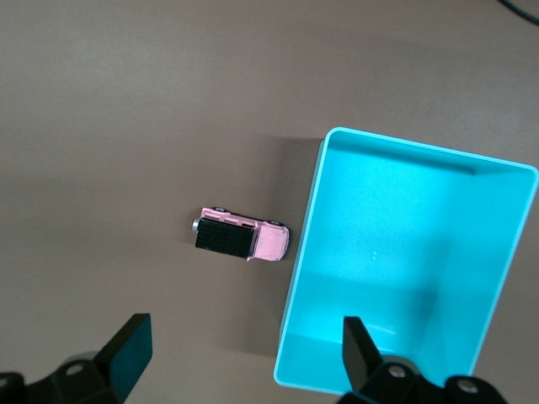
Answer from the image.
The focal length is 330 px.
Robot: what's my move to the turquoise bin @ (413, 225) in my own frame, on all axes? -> 7.6 inches right, 0.1 inches up and 9.8 inches forward from the fingertips.
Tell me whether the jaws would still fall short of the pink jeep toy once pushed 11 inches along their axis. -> no
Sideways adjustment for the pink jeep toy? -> Approximately 1.7 inches left.
